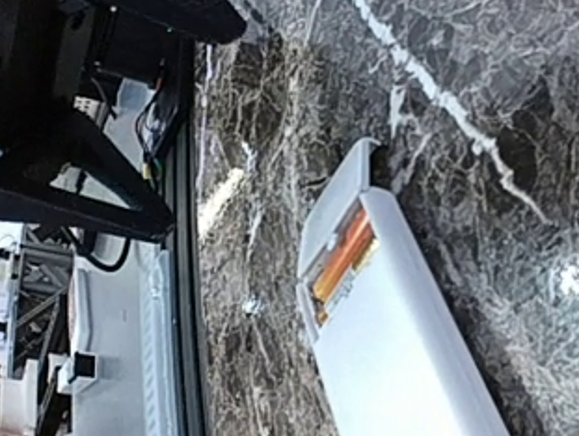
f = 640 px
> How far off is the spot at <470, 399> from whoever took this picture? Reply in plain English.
Roughly 0.151m.
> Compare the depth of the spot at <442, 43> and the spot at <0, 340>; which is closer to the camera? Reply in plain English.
Going with the spot at <442, 43>.
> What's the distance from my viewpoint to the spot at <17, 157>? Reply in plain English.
Approximately 0.233m.
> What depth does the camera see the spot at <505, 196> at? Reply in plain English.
Approximately 0.167m.
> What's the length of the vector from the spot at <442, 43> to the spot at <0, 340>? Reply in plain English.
roughly 3.778m
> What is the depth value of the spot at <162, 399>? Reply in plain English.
That's 0.415m.
